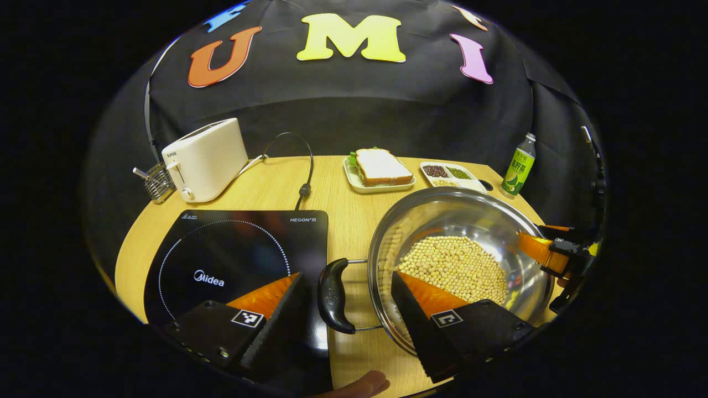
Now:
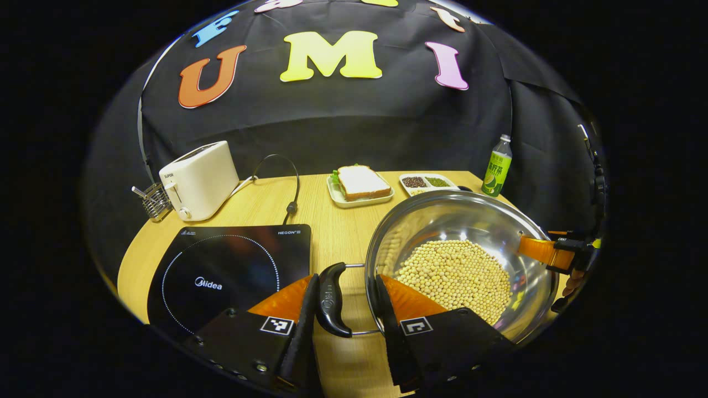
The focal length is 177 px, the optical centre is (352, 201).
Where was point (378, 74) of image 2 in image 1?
[402, 58]
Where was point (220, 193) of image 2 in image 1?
[226, 173]
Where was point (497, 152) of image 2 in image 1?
[521, 150]
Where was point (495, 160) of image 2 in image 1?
[519, 157]
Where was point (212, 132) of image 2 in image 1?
[221, 110]
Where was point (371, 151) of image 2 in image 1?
[391, 135]
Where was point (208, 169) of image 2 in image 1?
[215, 148]
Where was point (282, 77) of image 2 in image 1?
[299, 56]
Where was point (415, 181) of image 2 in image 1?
[436, 170]
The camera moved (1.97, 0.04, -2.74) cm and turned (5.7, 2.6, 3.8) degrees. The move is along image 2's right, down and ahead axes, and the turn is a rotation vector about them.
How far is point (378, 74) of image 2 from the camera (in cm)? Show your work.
Match in image 1: (402, 58)
Lens distortion: too large to triangulate
Depth by eye ≈ 45.1 cm
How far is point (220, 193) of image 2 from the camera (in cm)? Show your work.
Match in image 1: (226, 173)
Lens distortion: too large to triangulate
Depth by eye ≈ 35.3 cm
